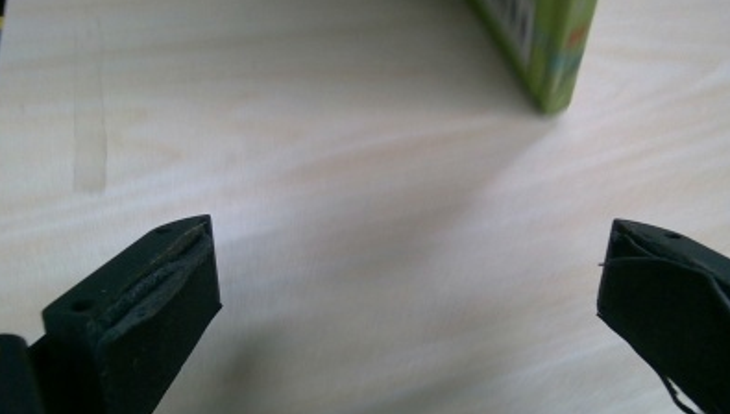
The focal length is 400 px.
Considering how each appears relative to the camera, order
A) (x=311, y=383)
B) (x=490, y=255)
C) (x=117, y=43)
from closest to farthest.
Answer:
1. (x=311, y=383)
2. (x=490, y=255)
3. (x=117, y=43)

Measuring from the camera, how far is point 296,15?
0.168 meters

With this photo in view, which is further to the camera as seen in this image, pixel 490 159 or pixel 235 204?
pixel 490 159

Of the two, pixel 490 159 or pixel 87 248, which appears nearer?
pixel 87 248

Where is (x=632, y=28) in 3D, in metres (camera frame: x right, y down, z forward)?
(0.127, -0.085, 0.187)

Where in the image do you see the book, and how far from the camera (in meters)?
(535, 39), 0.151 meters

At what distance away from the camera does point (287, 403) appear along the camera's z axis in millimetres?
100

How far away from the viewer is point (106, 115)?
0.436ft

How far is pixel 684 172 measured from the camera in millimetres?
148

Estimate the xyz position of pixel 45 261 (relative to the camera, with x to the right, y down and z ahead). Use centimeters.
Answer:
(-8.6, 1.5, 10.8)

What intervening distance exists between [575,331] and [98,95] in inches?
6.84

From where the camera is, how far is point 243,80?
146mm

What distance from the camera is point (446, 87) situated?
156 millimetres

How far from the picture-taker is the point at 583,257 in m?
0.131

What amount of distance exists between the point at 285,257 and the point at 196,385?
1.59 inches

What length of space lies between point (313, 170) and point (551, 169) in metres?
0.087

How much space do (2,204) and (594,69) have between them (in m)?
0.219

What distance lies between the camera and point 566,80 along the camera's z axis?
0.497 feet
